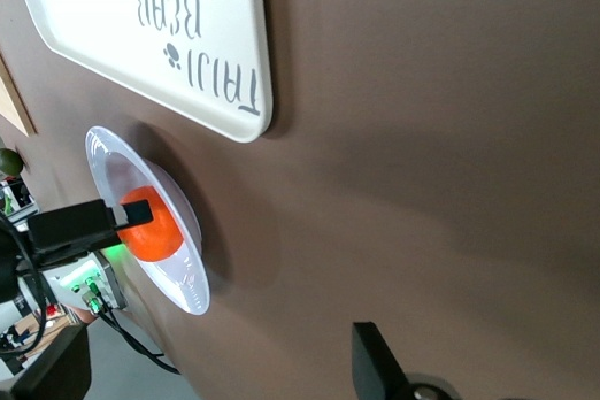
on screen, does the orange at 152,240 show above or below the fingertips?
The orange at 152,240 appears above the fingertips in the image.
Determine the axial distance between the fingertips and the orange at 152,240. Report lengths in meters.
The orange at 152,240: 0.248 m.
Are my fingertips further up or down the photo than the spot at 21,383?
In the photo, the fingertips appear further up.
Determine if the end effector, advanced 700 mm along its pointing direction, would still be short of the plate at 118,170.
no
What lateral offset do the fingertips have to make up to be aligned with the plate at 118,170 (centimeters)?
It comes to 13.1 cm to the left.
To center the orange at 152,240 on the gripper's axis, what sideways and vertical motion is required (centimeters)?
The gripper should go 7.9 cm to the left and 3.7 cm down.
